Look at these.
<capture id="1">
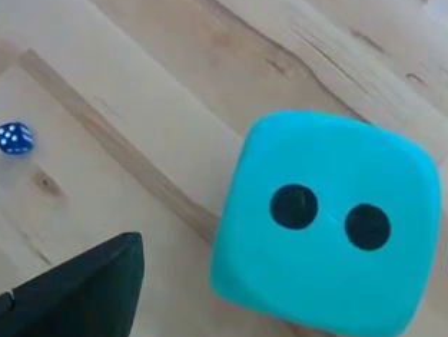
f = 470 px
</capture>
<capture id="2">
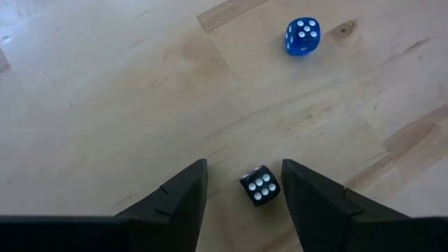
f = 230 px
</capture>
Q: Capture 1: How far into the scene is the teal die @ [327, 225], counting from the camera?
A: The photo places the teal die @ [327, 225] at a depth of 17.2 centimeters.
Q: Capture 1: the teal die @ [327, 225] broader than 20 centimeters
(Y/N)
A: N
